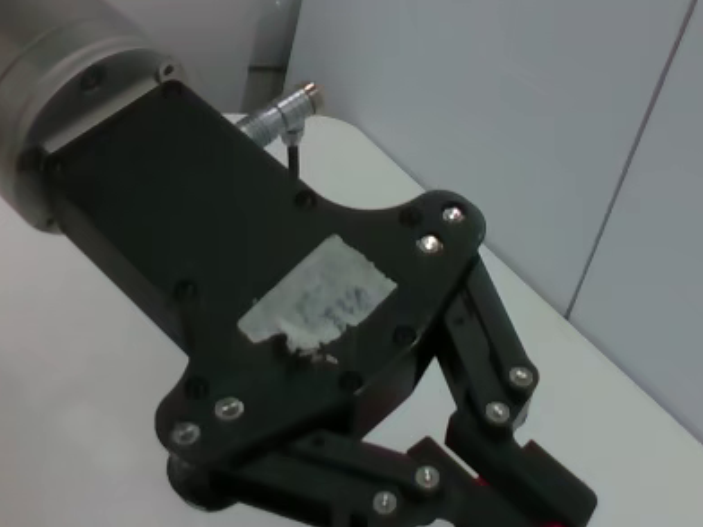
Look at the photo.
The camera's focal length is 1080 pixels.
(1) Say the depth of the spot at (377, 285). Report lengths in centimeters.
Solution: 24.1 centimeters
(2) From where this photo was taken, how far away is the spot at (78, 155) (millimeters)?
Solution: 266 millimeters
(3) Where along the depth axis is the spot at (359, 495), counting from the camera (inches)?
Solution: 8.7 inches
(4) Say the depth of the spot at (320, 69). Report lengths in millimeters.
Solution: 868 millimeters
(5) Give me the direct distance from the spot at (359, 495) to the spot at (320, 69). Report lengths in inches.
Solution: 26.7 inches
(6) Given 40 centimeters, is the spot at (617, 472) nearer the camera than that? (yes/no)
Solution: No
